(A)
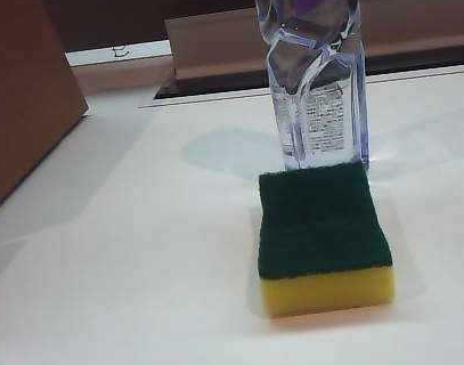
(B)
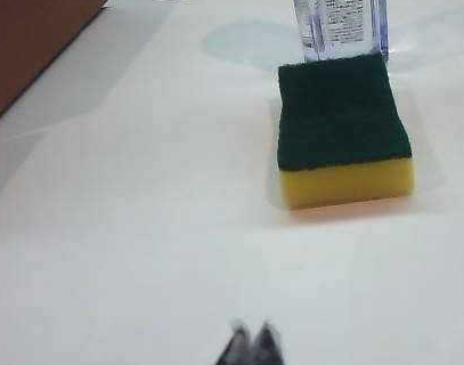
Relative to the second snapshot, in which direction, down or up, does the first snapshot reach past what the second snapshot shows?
up
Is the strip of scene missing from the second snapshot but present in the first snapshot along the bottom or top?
top
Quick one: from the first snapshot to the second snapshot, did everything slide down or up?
up
